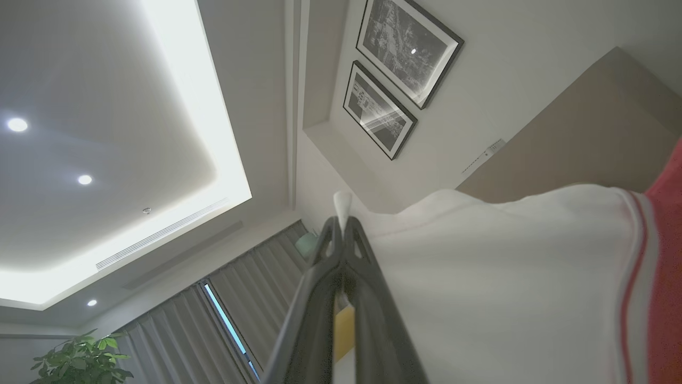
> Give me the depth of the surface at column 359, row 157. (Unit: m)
approx. 2.289 metres
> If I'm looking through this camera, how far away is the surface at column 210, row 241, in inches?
approx. 133.2 inches
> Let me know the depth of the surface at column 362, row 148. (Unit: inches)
approx. 86.5 inches
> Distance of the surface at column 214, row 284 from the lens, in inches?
approx. 134.6 inches
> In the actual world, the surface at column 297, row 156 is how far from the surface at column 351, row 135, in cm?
approx. 76.7 centimetres
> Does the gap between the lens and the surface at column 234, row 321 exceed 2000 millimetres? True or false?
true
